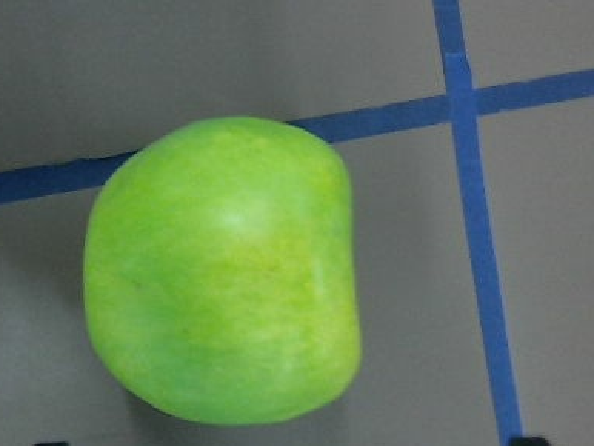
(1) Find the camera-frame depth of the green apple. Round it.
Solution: 6 inches.
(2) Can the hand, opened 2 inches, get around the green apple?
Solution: No.
